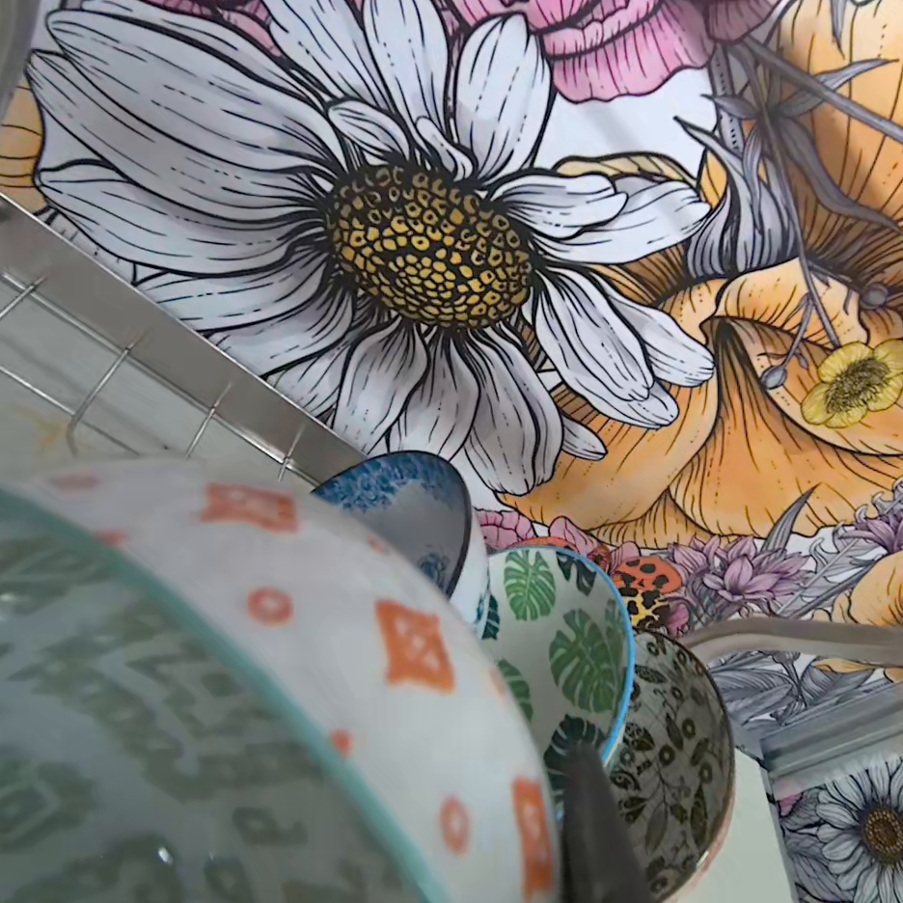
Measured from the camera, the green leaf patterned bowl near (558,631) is 30.1 cm away.
